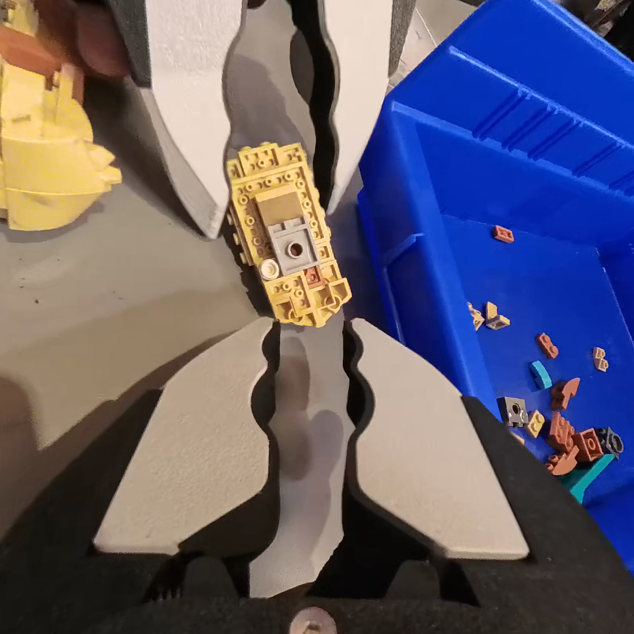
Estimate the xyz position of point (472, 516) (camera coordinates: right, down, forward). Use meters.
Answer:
(0.026, 0.034, 0.066)

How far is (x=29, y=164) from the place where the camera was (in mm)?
107

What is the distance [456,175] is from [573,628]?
215 millimetres

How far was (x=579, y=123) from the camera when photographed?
213 millimetres

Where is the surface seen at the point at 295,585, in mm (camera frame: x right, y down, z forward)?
(-8, 93, 133)

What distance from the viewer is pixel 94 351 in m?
0.130

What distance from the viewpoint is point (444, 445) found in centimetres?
8.1

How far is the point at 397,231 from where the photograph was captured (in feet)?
0.554

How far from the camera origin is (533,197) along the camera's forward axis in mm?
266

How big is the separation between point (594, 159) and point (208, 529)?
28.1 cm

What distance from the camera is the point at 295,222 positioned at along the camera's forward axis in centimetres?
16.0

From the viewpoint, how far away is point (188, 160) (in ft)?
0.450

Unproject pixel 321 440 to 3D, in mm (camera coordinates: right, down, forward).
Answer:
(2, 50, 160)

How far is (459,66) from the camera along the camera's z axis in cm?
16.9

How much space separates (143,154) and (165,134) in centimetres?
4.2
